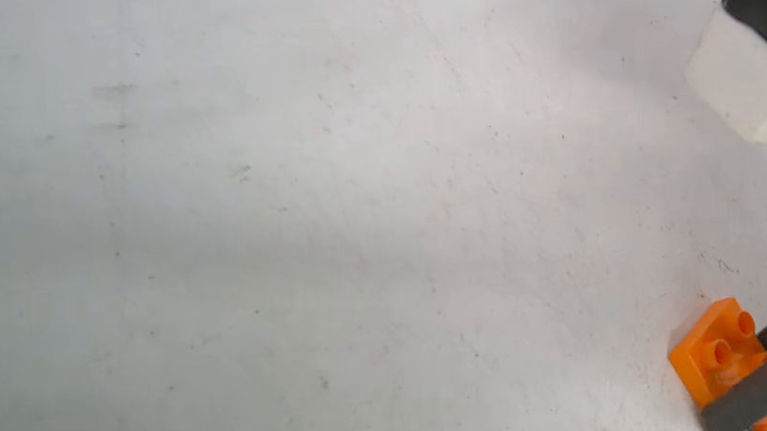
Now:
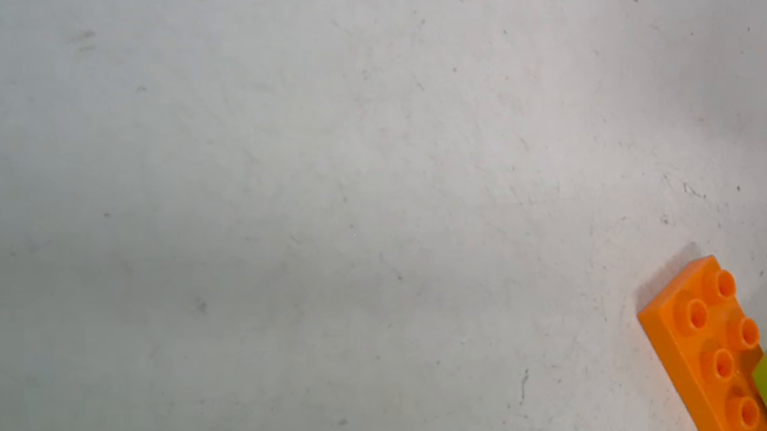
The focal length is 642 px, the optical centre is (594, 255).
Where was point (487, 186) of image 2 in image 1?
[547, 273]
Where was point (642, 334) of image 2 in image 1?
[681, 399]
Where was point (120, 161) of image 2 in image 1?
[267, 268]
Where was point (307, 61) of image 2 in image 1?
[405, 175]
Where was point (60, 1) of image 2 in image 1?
[226, 143]
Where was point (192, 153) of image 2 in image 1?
[319, 258]
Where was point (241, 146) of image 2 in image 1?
[354, 250]
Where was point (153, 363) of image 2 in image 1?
out of view
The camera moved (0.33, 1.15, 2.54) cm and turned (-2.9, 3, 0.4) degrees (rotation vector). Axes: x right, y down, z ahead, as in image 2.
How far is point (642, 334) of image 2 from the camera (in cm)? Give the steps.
Same point in image 1: (681, 399)
Lens distortion: small, but non-square pixels can throw off triangulation
Estimated depth ≈ 18.5 cm
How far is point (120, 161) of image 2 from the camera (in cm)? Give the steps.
Same point in image 1: (267, 268)
Lens distortion: small
Corrected for the turn = (267, 268) rotated by (2.9, -3, -0.4) degrees = (223, 238)
Parallax in x = 223 − 120 = 103 px
Pixels from centre = 223 − 594 = -371 px
Depth = (focal length × move right − pixels from centre × move ahead) / parallax = (642 × 0.33 − (-371) × 2.54) / 103 = (211.86 − (-942.34)) / 103 = 1154.2 / 103 = 11.2 cm
